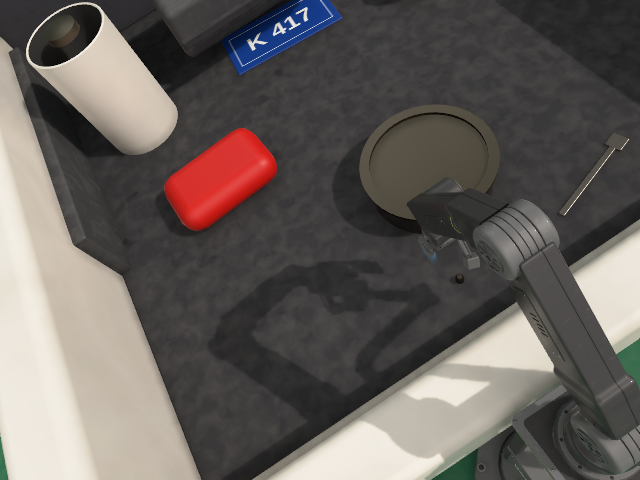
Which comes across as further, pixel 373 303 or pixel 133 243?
pixel 133 243

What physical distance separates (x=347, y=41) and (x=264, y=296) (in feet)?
3.09

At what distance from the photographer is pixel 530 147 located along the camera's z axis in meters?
1.41

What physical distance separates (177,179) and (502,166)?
93.9cm

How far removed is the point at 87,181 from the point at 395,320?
3.655ft

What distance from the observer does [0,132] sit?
1.42 metres

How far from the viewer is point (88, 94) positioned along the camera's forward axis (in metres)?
1.54

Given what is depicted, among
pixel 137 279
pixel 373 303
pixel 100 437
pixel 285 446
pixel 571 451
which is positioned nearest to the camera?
pixel 571 451

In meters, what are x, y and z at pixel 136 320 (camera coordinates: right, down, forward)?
(-0.529, 0.232, 1.488)

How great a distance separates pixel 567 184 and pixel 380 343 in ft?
2.08

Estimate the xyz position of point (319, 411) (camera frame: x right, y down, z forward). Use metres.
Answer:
(-0.001, 0.415, 1.250)

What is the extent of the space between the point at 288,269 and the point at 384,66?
2.461 ft

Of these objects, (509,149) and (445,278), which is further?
(509,149)

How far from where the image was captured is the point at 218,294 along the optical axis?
4.822 ft

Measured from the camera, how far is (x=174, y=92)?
6.224 feet

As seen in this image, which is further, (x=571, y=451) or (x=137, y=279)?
(x=137, y=279)

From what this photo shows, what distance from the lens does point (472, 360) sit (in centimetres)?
105.3

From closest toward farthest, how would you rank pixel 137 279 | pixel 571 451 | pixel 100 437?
pixel 571 451, pixel 100 437, pixel 137 279

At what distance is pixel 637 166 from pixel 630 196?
9.0cm

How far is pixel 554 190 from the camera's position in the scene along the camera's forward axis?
133.7cm

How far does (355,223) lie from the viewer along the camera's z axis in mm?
1452

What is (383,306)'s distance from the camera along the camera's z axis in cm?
132.3

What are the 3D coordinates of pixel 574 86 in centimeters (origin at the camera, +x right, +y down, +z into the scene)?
(71.8, -43.3, 145.7)
